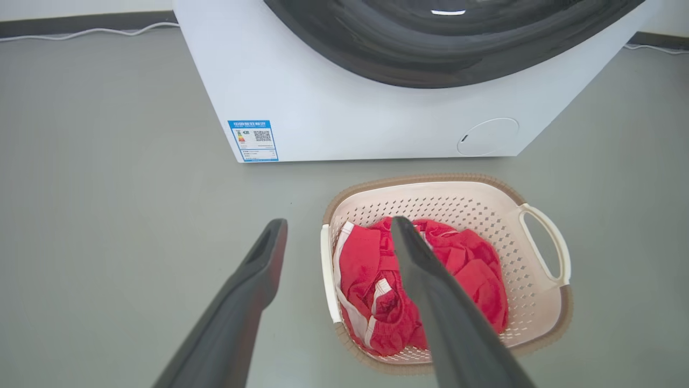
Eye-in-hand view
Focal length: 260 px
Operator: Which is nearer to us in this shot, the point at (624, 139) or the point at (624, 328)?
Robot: point at (624, 328)
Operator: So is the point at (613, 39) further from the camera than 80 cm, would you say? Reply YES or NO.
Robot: NO
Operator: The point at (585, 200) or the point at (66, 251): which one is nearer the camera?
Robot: point at (66, 251)
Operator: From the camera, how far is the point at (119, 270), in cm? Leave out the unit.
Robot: 40.0
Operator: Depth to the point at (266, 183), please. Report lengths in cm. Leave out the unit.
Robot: 50.3
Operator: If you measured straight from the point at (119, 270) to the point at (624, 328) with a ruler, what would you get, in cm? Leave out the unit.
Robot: 84.9
